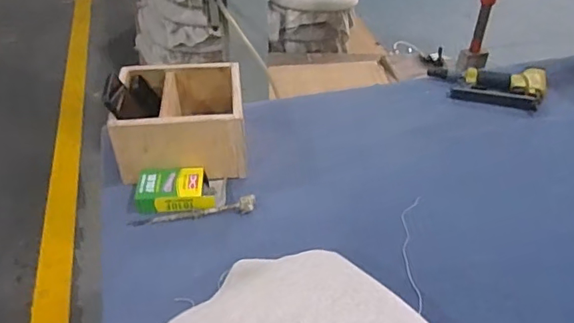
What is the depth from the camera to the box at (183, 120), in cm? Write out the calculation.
Opposite edges: (106, 123), (244, 123)
Actual size across the view: about 25.6 cm
Size in the image = 244 - 106 = 138 px
Focal length: about 510 px
Depth = focal length * actual size / size in the image = 510 * 25.6 / 138 = 94.6 cm
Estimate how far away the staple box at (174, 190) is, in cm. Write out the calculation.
Opposite edges: (133, 192), (214, 188)
Actual size across the view: about 13.8 cm
Size in the image = sqrt((214 - 133)^2 + (192 - 188)^2) = 81 px
Depth = focal length * actual size / size in the image = 510 * 13.8 / 81 = 86.9 cm
